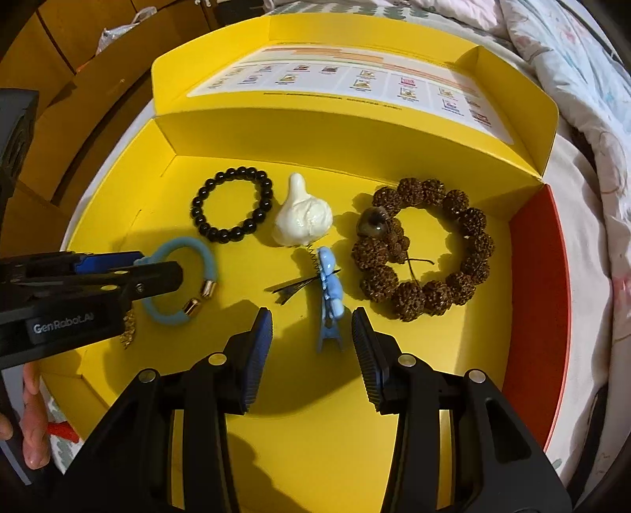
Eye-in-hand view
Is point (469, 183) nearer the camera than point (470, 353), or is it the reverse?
point (470, 353)
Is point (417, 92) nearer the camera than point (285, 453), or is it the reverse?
point (285, 453)
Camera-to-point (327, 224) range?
0.132 m
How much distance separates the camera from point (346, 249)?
0.150 m
